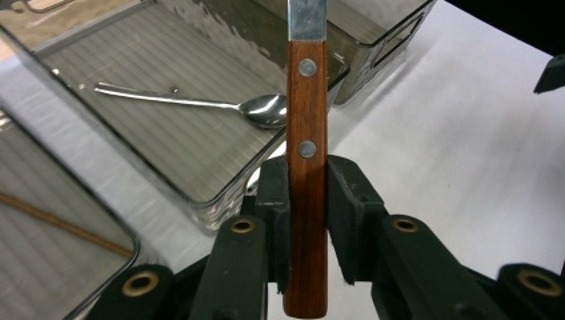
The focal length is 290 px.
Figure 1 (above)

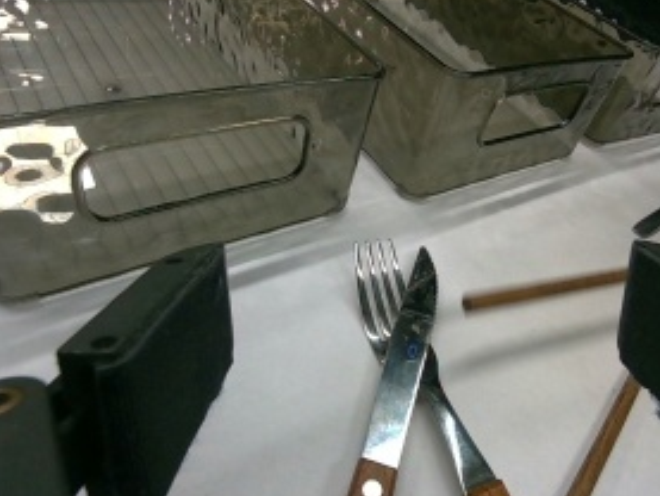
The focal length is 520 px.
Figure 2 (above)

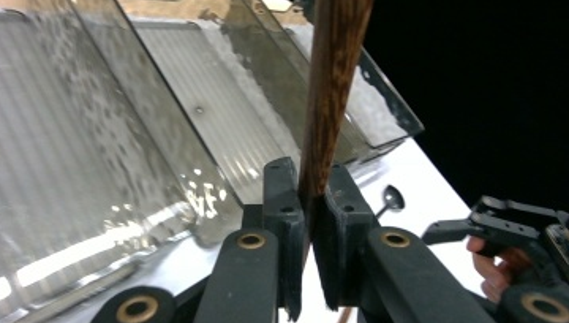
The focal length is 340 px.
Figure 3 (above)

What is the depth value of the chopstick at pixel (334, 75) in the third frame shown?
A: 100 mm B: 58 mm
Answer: B
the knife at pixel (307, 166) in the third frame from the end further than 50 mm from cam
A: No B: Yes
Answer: B
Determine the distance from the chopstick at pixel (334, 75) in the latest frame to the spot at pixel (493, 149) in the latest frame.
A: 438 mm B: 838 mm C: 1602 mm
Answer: B
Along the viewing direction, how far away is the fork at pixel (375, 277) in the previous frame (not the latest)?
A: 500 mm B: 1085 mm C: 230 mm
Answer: C
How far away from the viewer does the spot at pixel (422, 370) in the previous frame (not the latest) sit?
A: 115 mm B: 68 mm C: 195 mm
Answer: C
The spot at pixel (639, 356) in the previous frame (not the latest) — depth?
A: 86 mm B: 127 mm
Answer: A
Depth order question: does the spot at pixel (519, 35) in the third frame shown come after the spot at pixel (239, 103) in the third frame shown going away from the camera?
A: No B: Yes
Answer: B
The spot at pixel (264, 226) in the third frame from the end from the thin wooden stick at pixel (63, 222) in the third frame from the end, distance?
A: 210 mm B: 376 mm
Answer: A
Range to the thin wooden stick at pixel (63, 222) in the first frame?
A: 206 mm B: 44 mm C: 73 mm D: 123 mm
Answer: A
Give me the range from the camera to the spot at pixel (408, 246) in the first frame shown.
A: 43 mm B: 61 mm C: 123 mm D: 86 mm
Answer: B
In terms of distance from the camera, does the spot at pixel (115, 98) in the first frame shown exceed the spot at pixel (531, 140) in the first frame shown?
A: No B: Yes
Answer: A
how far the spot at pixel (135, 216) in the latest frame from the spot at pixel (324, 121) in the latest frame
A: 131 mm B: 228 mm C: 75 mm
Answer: B
